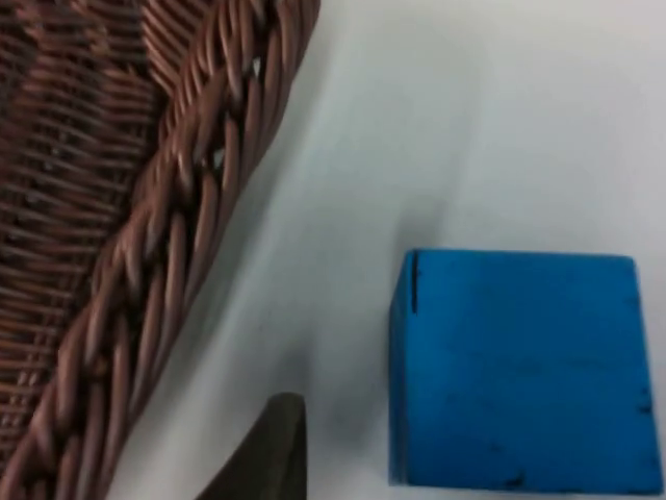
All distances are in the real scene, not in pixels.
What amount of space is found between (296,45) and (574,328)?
0.278 ft

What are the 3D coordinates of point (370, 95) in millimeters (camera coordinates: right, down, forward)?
(13, -57, 210)

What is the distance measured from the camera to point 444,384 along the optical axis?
0.13 metres

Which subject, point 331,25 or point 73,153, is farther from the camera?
point 331,25

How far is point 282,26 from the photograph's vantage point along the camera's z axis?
0.454 feet

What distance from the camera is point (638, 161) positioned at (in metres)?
0.20

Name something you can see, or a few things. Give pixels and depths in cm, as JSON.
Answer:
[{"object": "blue cube", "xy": [515, 369], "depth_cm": 13.1}]

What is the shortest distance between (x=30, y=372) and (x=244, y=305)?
58 mm

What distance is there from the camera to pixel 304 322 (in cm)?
18.4

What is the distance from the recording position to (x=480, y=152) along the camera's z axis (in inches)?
7.99

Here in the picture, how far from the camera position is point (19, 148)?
0.604 ft

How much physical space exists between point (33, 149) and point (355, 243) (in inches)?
3.82

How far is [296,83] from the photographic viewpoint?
0.21m

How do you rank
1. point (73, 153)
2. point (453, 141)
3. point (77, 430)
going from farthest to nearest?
point (453, 141) > point (73, 153) > point (77, 430)

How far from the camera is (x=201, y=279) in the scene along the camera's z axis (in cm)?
12.2

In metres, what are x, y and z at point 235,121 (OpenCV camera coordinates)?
(-0.020, -0.030, 0.131)

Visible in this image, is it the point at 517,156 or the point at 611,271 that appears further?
the point at 517,156

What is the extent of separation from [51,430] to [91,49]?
12.9cm
